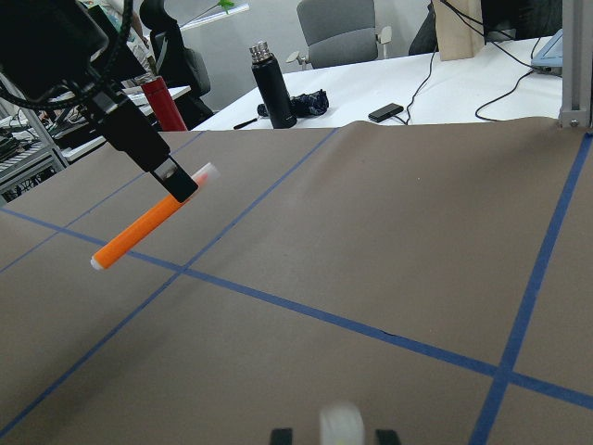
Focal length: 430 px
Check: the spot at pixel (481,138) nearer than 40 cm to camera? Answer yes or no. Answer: no
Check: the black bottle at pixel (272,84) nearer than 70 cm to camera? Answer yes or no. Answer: no
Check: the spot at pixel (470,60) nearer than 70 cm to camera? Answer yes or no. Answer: no
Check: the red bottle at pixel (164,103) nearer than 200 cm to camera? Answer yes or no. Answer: yes
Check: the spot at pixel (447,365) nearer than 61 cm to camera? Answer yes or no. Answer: yes
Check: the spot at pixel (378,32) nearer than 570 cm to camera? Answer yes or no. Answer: yes
